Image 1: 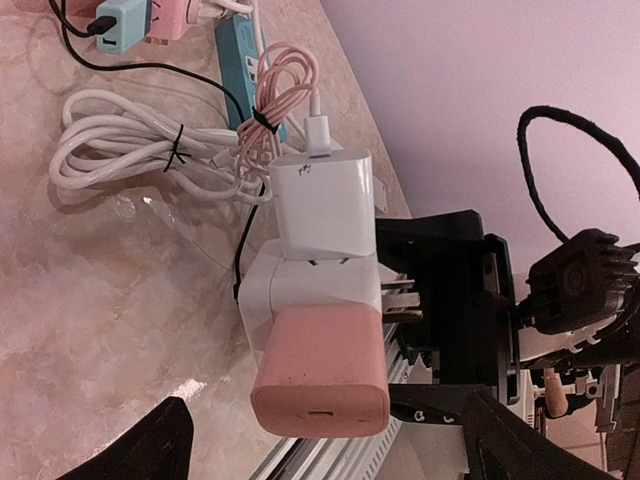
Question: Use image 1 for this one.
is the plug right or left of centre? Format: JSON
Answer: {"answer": "left"}

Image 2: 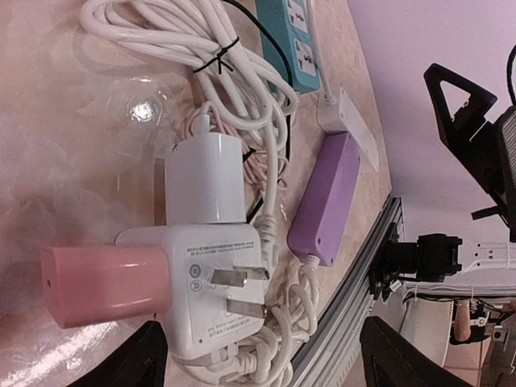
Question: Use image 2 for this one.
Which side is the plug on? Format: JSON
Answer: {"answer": "right"}

